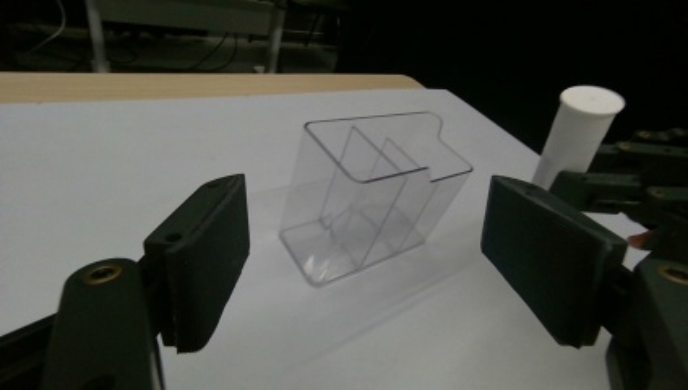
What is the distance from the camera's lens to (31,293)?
0.661ft

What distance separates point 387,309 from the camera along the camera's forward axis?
262 millimetres

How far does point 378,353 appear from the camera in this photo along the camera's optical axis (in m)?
0.234

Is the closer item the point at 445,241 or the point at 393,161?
the point at 393,161

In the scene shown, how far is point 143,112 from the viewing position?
0.353 meters

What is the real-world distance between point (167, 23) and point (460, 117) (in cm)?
132.2

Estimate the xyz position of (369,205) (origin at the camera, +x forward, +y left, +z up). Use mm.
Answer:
(214, -15, -6)

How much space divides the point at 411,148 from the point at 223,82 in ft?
1.001

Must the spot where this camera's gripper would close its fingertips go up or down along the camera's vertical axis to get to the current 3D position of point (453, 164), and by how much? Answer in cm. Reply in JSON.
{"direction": "up", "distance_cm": 2.7}

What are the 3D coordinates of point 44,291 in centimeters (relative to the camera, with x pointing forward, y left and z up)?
(20.4, 17.5, -5.6)

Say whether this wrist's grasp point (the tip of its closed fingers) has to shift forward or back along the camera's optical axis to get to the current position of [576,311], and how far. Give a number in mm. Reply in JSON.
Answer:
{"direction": "back", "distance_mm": 38}

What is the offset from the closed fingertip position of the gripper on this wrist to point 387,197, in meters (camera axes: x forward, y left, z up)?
(0.108, -0.017, 0.001)

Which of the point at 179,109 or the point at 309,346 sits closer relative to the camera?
the point at 309,346

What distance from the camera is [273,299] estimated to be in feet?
0.795

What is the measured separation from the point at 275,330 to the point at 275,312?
1.2 centimetres

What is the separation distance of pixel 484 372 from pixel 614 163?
165 mm

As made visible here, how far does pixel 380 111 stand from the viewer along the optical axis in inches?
19.75

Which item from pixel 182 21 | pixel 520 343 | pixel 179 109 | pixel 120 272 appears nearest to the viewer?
pixel 120 272

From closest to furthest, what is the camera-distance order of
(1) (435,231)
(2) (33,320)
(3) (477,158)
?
(2) (33,320)
(1) (435,231)
(3) (477,158)

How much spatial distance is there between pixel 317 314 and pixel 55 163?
23.7cm

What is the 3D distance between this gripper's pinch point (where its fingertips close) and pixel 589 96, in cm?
14.1

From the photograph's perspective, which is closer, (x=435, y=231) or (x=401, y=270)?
(x=401, y=270)

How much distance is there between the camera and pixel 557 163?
19.7 cm

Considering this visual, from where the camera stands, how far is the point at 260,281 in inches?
9.82

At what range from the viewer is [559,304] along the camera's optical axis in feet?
0.257

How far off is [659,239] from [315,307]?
20.8 cm

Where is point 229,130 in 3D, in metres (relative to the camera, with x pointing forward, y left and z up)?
(0.371, 0.121, 0.068)
